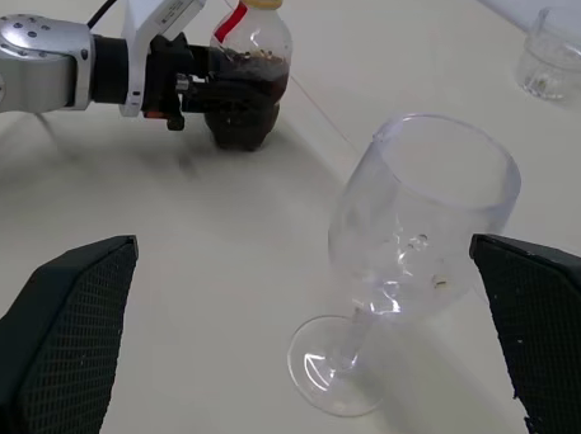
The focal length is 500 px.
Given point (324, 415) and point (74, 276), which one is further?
point (324, 415)

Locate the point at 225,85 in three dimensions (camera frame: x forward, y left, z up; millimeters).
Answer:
(380, 50, 101)

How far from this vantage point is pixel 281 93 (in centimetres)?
41.3

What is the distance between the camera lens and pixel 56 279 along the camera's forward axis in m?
0.073

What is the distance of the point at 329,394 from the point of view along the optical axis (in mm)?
309

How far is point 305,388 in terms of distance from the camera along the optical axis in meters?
0.308

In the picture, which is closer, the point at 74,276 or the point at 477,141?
the point at 74,276

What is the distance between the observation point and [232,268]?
0.358m

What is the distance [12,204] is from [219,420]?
8.68 inches

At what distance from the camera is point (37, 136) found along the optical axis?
1.334ft

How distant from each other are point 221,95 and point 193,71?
1.15 inches

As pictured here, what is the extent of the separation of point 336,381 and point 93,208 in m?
0.215

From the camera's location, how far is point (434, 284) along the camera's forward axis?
206mm

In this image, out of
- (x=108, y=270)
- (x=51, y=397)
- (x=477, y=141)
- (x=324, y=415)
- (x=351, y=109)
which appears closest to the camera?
(x=51, y=397)

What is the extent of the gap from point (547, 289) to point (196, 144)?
384 mm

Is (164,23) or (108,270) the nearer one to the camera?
(108,270)

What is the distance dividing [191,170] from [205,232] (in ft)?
0.221

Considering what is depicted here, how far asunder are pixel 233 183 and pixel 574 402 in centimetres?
35.4

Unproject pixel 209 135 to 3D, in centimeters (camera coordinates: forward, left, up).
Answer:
(44.8, 7.4, 7.4)

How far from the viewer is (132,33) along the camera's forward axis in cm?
32.4

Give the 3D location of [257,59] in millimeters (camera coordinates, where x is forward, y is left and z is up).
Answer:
(380, 25, 121)

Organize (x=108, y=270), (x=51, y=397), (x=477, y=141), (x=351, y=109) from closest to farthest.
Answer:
(x=51, y=397)
(x=108, y=270)
(x=477, y=141)
(x=351, y=109)

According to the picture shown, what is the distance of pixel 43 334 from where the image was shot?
63 mm
